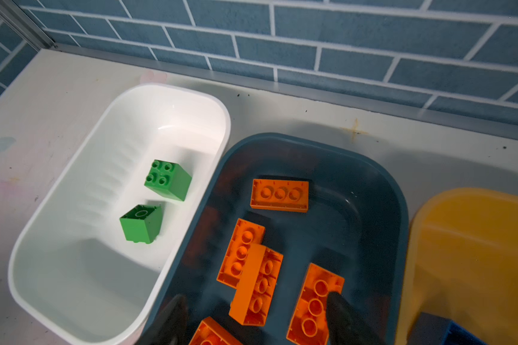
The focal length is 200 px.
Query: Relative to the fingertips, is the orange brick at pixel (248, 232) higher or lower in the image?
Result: In the image, the orange brick at pixel (248, 232) appears higher than the fingertips.
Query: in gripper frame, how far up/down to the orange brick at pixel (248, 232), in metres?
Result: In the end effector's frame, the vertical correction needed to align with the orange brick at pixel (248, 232) is 0.054 m down.
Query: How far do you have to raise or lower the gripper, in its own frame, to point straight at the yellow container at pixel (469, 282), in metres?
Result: For the arm to point straight at the yellow container at pixel (469, 282), its up/down shift in gripper coordinates is 0.070 m down.
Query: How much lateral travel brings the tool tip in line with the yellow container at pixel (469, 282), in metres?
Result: 0.202 m to the right or so.
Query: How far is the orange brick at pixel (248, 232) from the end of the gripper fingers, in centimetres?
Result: About 12.8 cm from the orange brick at pixel (248, 232).
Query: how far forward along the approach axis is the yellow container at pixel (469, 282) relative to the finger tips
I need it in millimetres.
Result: Close to 66 mm.
